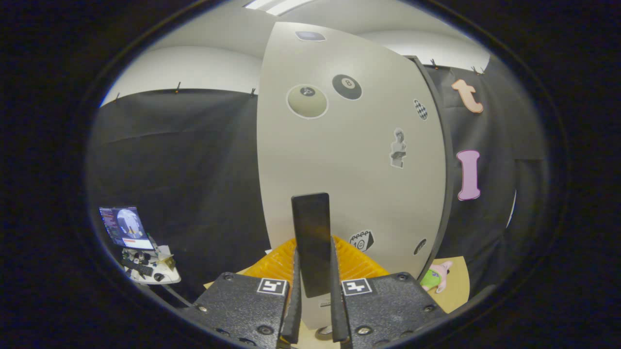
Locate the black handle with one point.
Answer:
(311,242)

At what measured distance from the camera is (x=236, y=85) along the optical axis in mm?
1147

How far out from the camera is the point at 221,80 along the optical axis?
101.6 centimetres

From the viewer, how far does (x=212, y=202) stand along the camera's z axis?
0.901 m

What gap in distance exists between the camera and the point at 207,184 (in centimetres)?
88.6

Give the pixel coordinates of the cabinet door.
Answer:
(349, 160)
